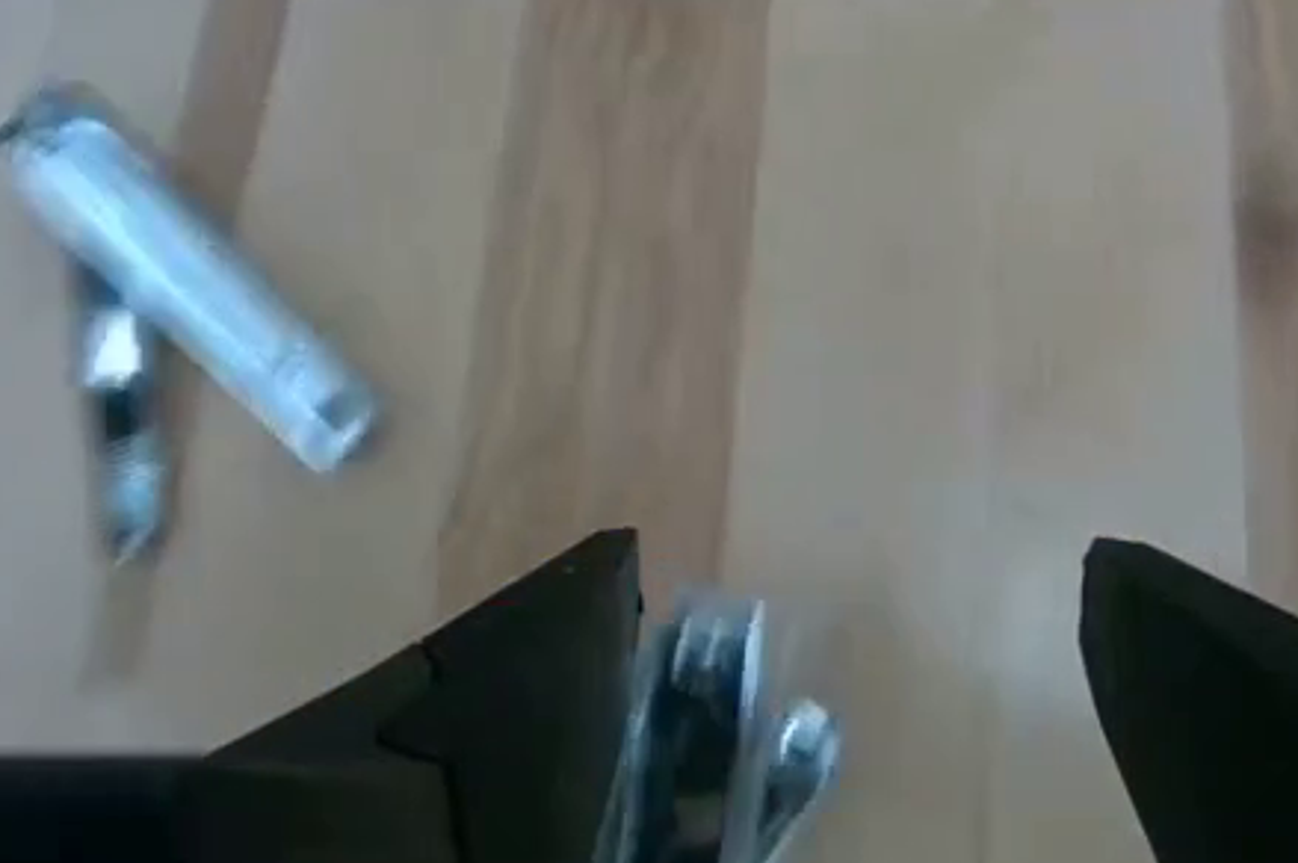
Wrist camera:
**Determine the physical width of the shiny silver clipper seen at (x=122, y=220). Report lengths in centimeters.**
1.9 cm

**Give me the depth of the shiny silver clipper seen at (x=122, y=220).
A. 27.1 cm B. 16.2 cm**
B

